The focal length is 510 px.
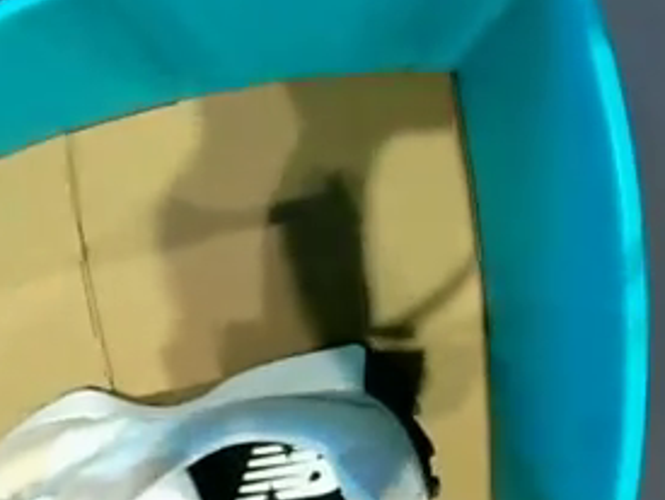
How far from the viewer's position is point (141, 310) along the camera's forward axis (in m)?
0.265

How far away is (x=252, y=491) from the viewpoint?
0.226 meters

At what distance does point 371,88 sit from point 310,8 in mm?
89

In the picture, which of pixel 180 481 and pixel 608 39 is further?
pixel 180 481

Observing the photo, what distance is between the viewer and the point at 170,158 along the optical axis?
266mm

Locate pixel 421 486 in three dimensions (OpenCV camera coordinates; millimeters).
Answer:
(36, 91, 182)

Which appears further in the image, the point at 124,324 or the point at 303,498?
the point at 124,324

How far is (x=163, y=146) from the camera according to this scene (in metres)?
0.265

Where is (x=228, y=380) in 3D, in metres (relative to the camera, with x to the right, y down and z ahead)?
(-0.056, 0.069, 0.265)

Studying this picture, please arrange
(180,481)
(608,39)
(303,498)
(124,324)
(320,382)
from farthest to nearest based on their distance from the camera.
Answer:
(124,324), (320,382), (303,498), (180,481), (608,39)

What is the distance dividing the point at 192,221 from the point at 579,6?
0.208 m

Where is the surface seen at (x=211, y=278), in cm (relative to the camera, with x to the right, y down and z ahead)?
(-6.4, 1.4, 26.6)

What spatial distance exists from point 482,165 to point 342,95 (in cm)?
8.1

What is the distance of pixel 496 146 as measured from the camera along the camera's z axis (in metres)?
0.228

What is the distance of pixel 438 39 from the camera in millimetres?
225

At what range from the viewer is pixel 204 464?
0.229 meters

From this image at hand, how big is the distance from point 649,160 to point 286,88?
0.220 metres

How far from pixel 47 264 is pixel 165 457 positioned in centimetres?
15.3

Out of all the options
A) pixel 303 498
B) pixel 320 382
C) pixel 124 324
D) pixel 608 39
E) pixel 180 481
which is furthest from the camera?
pixel 124 324

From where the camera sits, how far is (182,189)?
26.6 centimetres

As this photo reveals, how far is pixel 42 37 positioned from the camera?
0.496 feet

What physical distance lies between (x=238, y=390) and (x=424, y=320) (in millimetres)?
105

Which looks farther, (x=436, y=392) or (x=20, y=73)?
(x=436, y=392)
